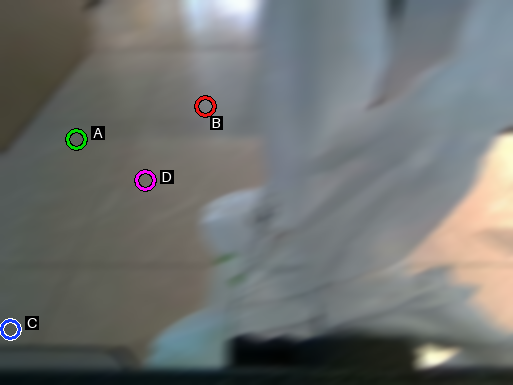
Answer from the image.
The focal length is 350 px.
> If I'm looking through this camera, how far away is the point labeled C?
The distance from the camera to the point labeled C is 76.2 cm.
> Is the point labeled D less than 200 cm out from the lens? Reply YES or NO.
YES
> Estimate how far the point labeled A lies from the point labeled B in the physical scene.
The distance separating the point labeled B and the point labeled A is roughly 46.8 cm.
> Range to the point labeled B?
The point labeled B lies at roughly 135.7 cm from the camera.
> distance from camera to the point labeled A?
From the lens, the point labeled A is about 123.2 cm away.
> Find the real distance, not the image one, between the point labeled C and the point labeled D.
Taking depth into account, the point labeled C and the point labeled D are 49.2 cm apart.
